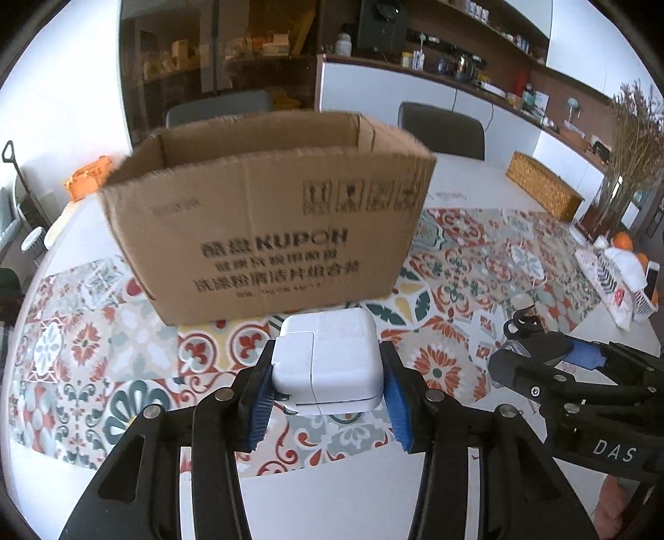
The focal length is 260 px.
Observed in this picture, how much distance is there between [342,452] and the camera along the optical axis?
0.529ft

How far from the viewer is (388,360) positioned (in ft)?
0.309

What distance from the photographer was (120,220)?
118mm

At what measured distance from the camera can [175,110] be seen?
0.580 meters

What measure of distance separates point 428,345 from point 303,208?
0.171 m

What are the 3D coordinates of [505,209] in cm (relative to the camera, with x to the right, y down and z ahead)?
(39.2, -16.2, 45.3)

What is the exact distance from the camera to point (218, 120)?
205mm

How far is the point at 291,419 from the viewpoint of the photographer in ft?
0.577

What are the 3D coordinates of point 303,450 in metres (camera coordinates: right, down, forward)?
(-0.020, 0.125, 0.161)

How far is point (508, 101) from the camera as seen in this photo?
1.065m

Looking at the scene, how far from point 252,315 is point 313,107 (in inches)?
40.71

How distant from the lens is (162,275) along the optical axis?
0.531ft

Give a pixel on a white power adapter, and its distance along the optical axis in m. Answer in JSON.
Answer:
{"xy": [330, 366], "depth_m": 0.089}

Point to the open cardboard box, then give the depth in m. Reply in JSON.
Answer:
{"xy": [266, 233], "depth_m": 0.162}

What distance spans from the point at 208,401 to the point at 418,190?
17.3 centimetres

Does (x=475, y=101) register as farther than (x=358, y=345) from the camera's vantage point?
Yes

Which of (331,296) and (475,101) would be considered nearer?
(331,296)

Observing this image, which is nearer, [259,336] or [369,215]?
[369,215]

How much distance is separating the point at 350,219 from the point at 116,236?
0.165 m
